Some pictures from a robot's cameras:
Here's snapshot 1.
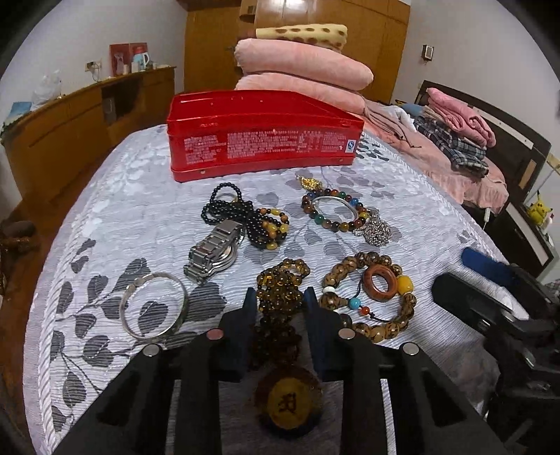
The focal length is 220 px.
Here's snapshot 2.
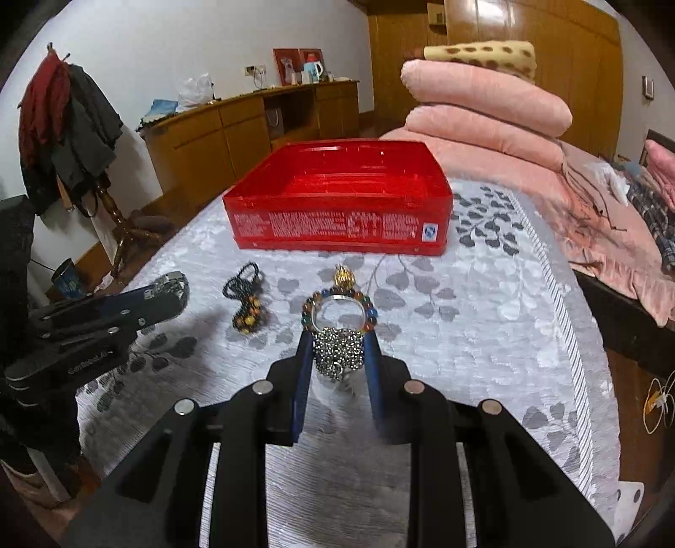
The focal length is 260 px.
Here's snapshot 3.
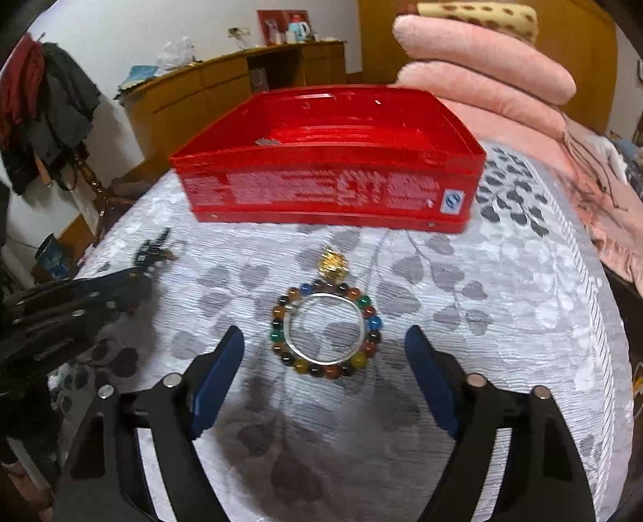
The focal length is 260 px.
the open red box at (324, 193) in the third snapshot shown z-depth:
176 millimetres
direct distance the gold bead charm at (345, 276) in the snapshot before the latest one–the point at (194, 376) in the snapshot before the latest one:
163 millimetres
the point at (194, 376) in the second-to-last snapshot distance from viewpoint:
178 millimetres
